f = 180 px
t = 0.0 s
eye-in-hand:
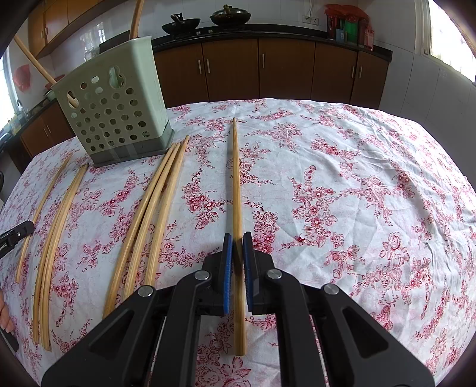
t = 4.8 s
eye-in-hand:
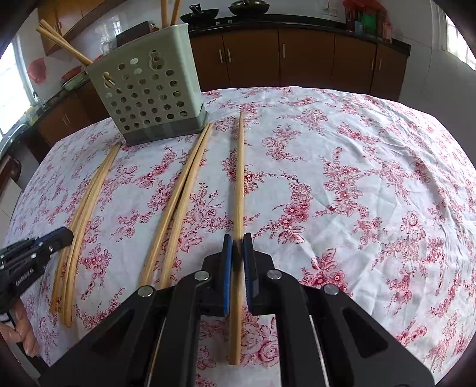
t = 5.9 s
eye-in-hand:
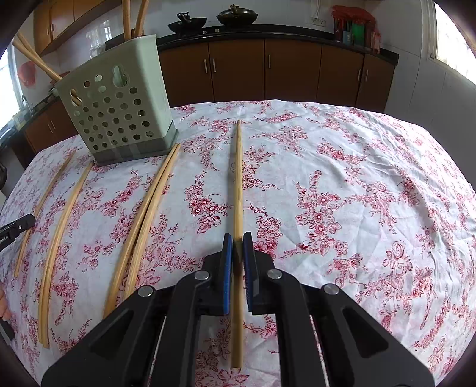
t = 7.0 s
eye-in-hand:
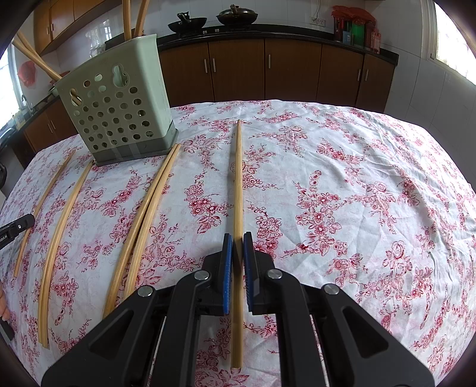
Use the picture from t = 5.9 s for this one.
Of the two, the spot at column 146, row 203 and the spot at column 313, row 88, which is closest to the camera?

the spot at column 146, row 203

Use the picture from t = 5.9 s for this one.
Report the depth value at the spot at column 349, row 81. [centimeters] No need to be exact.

105 cm

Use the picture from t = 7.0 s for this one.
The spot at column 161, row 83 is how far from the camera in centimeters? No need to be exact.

17 cm

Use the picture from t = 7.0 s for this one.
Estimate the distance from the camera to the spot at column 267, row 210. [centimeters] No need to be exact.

15 cm

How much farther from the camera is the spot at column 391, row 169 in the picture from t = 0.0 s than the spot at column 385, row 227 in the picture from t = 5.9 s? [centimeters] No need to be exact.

5 cm

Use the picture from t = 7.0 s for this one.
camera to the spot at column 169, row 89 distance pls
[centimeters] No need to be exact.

115 cm

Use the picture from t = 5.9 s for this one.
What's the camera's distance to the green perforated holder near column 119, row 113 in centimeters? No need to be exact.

16 cm

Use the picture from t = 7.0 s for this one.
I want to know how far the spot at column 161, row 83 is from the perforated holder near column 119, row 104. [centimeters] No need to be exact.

5 cm

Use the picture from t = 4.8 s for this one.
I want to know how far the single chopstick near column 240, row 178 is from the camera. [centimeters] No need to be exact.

16 cm

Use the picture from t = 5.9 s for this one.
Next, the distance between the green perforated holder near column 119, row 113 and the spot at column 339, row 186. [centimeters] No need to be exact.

24 cm

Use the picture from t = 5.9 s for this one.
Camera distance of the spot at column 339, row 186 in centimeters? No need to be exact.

16 cm

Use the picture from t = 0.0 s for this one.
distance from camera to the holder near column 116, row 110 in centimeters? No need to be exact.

15 cm

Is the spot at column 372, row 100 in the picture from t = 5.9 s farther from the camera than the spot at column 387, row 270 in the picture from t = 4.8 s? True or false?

true

